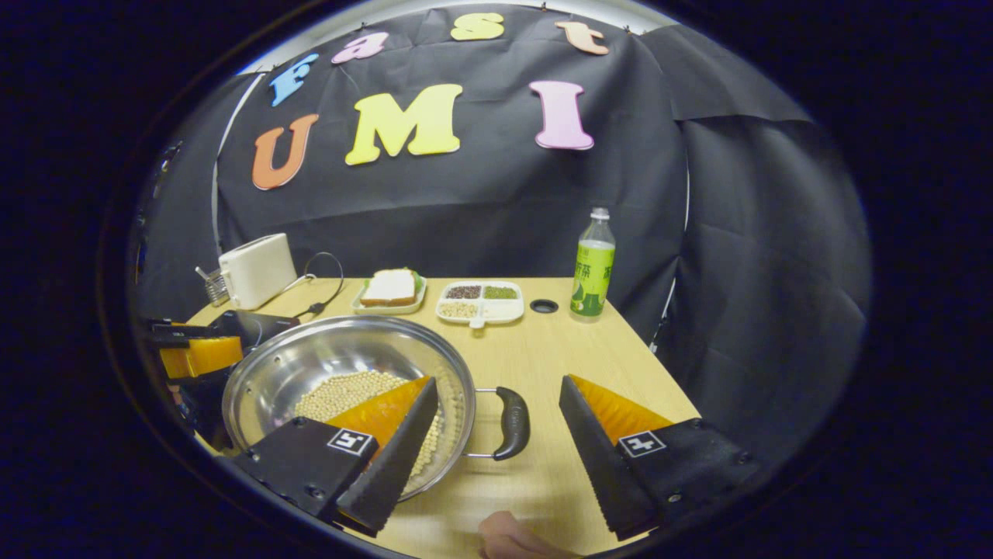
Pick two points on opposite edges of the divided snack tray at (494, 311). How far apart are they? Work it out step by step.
True span ≈ 16.3 cm
Opposite edges: (437, 304), (524, 304)
Span in pixels = 524 - 437 = 87 px
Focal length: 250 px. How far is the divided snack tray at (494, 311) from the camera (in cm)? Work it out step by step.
Distance from the camera = focal length × true span / span in pixels = 250 × 16.3 / 87 = 46.8 cm
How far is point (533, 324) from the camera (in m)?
0.42
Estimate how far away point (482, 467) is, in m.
0.17
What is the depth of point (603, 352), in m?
0.34
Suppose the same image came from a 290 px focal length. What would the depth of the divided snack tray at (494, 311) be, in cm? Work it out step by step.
Distance from the camera = focal length × true span / span in pixels = 290 × 16.3 / 87 = 54.3 cm
